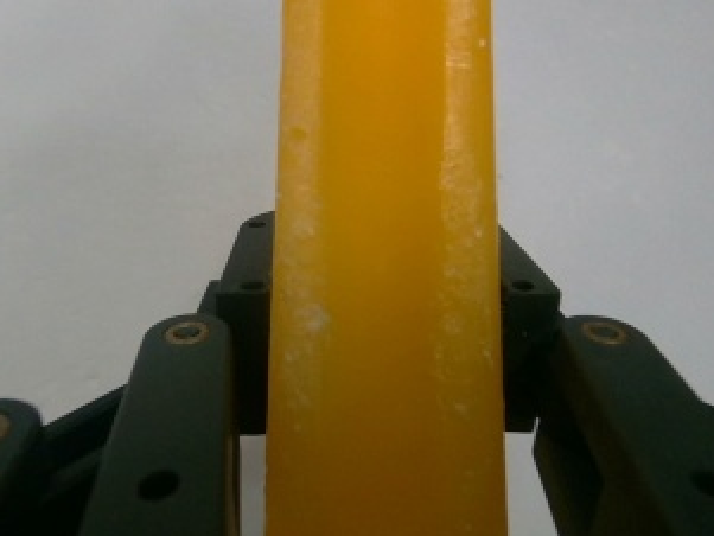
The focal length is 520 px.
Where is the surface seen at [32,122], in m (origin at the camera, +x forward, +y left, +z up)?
(0.155, 0.101, 0.046)

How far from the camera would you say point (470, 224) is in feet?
0.25

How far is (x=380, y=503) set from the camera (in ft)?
0.23

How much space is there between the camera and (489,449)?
7.0 cm

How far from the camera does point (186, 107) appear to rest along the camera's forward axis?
166 millimetres

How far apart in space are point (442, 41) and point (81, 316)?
12.6cm

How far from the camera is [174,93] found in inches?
6.53

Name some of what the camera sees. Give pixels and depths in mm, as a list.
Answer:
- orange block (387, 266): 73 mm

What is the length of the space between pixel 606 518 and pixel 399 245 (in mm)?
42

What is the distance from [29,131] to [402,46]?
0.13m

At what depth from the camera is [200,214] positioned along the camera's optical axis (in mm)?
160

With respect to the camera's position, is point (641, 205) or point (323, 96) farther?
point (641, 205)

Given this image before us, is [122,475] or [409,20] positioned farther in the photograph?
[409,20]

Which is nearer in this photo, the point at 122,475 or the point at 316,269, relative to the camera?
the point at 122,475

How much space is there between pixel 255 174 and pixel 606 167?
130 mm

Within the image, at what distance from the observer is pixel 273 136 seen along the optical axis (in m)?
0.17

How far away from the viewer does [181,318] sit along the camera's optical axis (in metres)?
0.08

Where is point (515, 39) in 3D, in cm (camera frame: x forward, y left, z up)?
(19.8, -6.0, 8.7)
